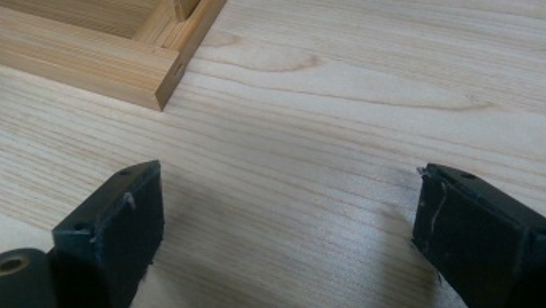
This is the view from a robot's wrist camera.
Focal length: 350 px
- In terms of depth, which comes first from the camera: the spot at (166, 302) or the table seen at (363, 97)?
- I'd say the spot at (166, 302).
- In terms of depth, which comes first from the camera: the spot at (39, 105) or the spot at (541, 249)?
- I'd say the spot at (541, 249).
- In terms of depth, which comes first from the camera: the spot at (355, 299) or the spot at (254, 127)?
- I'd say the spot at (355, 299).
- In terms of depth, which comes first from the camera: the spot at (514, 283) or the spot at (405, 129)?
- I'd say the spot at (514, 283).
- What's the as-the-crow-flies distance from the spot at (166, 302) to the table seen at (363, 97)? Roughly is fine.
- They're about 96 millimetres apart.
